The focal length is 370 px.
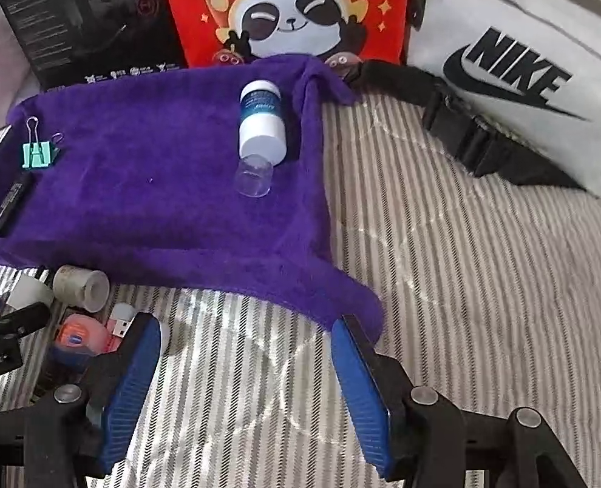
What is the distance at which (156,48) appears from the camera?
343 mm

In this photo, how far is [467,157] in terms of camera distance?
0.280m

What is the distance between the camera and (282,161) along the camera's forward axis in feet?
0.960

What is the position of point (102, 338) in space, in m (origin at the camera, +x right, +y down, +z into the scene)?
(-0.120, 0.061, 0.202)

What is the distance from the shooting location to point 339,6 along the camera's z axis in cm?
29.3

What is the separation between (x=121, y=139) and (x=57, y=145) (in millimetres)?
86

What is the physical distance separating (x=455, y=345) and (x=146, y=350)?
187 mm

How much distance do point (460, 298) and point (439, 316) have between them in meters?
0.020

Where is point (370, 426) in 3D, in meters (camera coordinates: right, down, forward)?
(0.018, 0.045, 0.083)

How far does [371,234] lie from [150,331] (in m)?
0.188

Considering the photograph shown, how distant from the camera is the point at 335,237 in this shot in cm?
26.0

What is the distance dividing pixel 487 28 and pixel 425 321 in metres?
0.243

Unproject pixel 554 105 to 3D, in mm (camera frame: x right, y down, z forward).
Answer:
(217, -109, 243)

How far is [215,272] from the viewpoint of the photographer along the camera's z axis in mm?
217

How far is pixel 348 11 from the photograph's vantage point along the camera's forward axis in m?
0.297

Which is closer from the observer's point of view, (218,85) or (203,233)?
(203,233)

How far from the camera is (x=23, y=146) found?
0.312 metres

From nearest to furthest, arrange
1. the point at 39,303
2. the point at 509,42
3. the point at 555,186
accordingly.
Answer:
1. the point at 39,303
2. the point at 509,42
3. the point at 555,186

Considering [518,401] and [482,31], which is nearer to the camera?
[518,401]

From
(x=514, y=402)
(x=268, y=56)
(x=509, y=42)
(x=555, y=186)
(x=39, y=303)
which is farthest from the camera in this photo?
(x=268, y=56)

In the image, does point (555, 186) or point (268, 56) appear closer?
point (555, 186)

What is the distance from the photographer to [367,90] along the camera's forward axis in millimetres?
349

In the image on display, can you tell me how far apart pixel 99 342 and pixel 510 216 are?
0.308 metres
